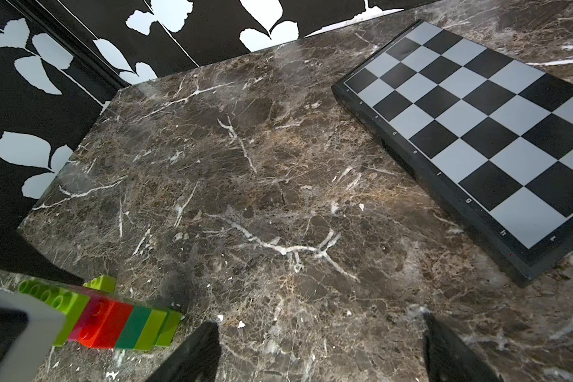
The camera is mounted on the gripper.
Query: To bring the black-and-grey checkered board at (510, 137) to the toy blocks at (114, 321), should the robot move it toward the left or the right side of the image?
Result: Left
Query: In the image, is the toy blocks at (114, 321) up or down from the black-and-grey checkered board at (510, 137)?
Result: Down
Query: Suppose the gripper extends 10 inches forward. Do the fingertips end up short of the point level with the black-and-grey checkered board at (510, 137)?
Result: No
Query: Would moving the gripper ahead by 7 inches leave its fingertips short of the toy blocks at (114, 321)?
Result: No
